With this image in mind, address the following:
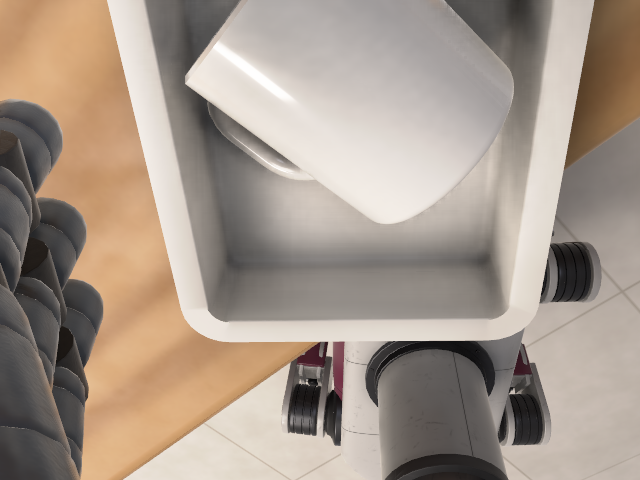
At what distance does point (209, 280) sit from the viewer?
272 millimetres

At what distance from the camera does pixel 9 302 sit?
71mm

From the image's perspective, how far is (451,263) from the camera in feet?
0.987

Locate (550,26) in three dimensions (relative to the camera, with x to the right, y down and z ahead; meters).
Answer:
(0.076, -0.071, 0.196)

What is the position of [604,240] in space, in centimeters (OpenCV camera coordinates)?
(67.9, 0.1, 141.0)

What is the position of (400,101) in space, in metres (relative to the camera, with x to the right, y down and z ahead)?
(0.025, -0.043, 0.182)

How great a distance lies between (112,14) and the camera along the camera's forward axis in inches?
7.91

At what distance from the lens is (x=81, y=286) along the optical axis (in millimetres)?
145

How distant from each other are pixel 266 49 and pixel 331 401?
97.0 centimetres

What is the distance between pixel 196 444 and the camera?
1.907 metres

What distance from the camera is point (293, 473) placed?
1.962m

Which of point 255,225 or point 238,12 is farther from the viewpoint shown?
point 255,225

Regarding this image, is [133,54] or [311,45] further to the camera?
[133,54]

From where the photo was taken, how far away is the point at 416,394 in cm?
79.1

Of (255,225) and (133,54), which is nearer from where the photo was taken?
(133,54)

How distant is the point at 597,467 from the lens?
1863 millimetres

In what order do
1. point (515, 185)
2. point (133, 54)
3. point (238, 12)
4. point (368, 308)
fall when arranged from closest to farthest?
point (238, 12)
point (133, 54)
point (515, 185)
point (368, 308)

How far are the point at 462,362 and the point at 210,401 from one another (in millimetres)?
544

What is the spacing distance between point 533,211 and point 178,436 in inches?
11.23

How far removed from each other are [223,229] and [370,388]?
0.678 metres

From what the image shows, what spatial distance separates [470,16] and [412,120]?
8.3 centimetres

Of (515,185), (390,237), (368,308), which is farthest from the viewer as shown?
(390,237)

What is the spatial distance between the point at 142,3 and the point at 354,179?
0.093m
